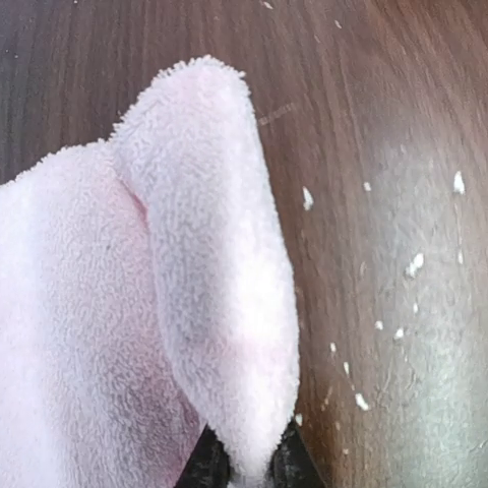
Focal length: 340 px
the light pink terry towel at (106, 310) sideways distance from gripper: left: 0.047 m
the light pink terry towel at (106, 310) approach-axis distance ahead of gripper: 0.024 m
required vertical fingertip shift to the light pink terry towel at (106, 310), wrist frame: up: 0.027 m
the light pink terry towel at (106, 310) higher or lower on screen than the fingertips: higher
